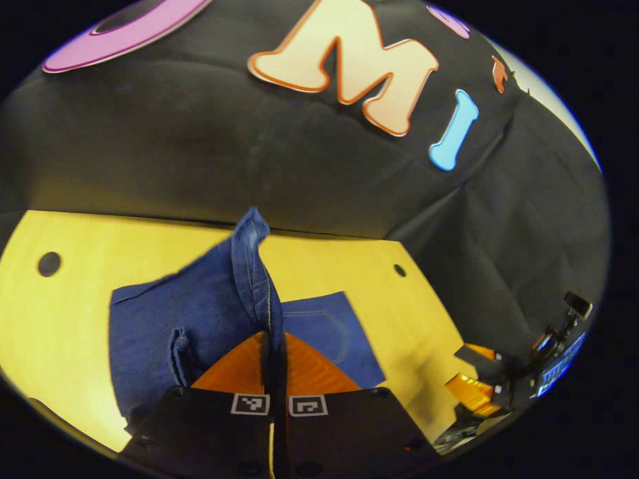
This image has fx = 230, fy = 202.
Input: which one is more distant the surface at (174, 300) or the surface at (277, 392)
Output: The surface at (174, 300)
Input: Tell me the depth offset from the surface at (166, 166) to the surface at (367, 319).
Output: Roughly 7.1 inches
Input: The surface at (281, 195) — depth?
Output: Roughly 15.3 inches
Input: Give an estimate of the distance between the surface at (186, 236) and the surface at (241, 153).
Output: Roughly 8.3 inches
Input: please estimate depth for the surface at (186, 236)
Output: Roughly 14.4 inches
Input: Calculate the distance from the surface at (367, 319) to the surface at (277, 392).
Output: Roughly 15.4 inches
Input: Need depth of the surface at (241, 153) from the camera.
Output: Roughly 11.2 inches
